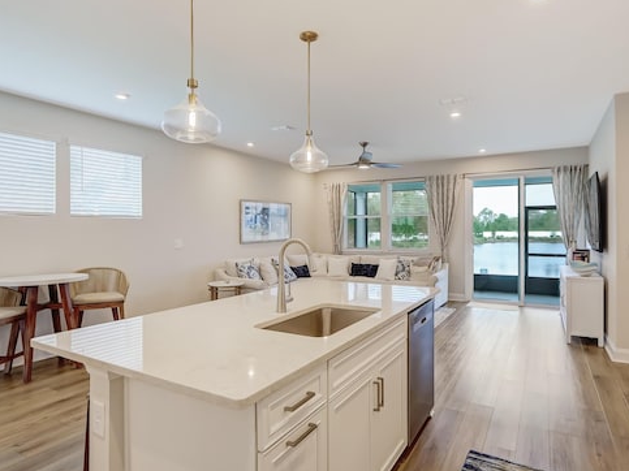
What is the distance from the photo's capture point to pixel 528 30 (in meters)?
2.45

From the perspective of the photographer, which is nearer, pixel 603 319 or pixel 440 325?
pixel 603 319

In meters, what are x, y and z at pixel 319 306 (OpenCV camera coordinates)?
(0.03, 0.42, 2.24)

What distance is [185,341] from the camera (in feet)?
5.15

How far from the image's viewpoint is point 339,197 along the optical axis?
8099 millimetres

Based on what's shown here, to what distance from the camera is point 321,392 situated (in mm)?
1403

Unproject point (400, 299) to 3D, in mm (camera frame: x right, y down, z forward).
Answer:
(548, 407, 2384)

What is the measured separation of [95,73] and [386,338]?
10.5 ft

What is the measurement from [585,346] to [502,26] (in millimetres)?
3716

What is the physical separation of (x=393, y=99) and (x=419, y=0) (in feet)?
5.55

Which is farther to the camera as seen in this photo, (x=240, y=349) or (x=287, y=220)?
(x=287, y=220)

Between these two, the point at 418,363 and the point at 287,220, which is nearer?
the point at 418,363

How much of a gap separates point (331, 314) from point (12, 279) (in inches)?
119

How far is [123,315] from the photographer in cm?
424

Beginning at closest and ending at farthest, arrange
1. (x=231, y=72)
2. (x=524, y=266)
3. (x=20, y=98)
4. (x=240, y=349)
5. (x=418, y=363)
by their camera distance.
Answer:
(x=240, y=349) → (x=418, y=363) → (x=231, y=72) → (x=20, y=98) → (x=524, y=266)

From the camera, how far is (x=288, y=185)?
7624 mm

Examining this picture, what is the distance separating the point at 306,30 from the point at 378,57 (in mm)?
663

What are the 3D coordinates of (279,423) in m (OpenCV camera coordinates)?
(-0.11, 0.58, 1.19)

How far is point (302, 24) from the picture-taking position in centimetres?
245

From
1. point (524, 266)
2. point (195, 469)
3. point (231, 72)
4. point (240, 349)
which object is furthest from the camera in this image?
point (524, 266)

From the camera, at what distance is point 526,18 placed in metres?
2.31

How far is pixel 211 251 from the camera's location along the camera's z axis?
19.5ft

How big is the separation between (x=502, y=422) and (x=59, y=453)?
2.87 meters
